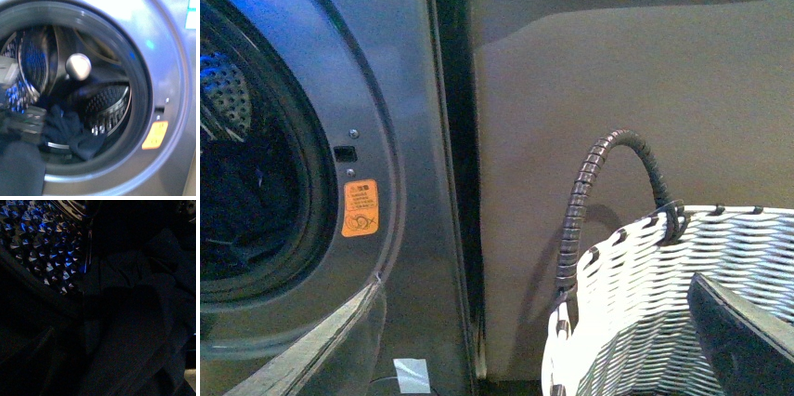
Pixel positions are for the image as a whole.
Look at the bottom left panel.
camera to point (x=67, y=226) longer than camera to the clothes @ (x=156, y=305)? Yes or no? Yes.
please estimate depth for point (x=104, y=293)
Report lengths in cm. 22.3 cm.
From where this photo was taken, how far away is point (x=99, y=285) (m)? 0.231 m.
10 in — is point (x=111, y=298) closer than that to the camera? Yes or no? Yes.
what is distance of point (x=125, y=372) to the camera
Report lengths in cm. 11.4 cm.
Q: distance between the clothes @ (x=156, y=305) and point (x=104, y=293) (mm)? 79 mm.
